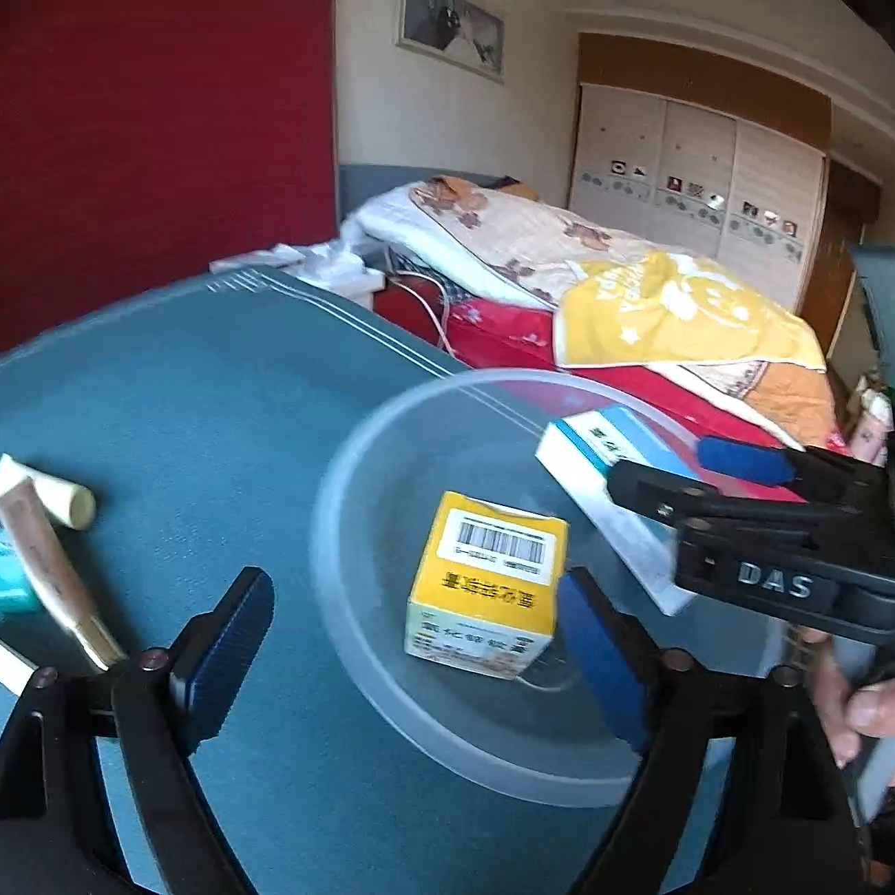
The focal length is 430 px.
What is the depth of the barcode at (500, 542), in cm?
13.8
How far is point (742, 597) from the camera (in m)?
0.085
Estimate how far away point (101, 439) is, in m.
0.226
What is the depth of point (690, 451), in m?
0.210
